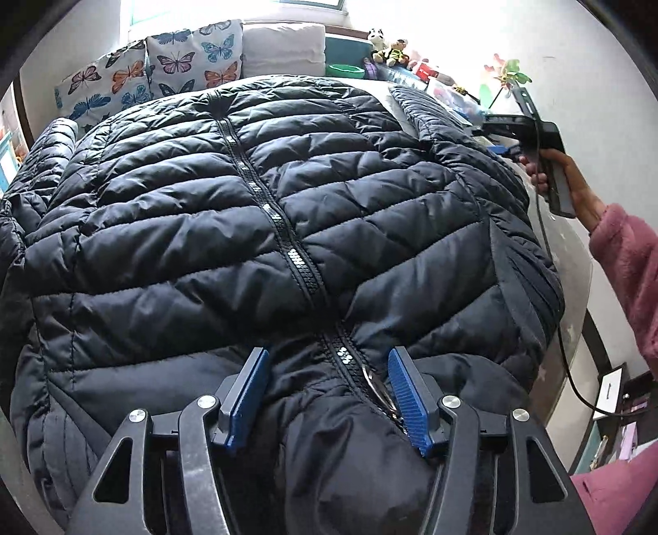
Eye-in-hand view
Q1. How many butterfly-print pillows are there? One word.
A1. Two

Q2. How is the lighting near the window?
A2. Very bright, slightly overexposed

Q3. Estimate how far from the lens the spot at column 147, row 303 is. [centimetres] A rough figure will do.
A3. ~11 cm

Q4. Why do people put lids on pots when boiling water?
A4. A lid traps heat so the water boils faster.

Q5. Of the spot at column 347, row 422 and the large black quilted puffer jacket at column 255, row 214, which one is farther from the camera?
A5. The large black quilted puffer jacket at column 255, row 214

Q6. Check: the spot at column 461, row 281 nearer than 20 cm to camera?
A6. Yes

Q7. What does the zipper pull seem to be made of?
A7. The zipper pull seems to be made of shiny metal.

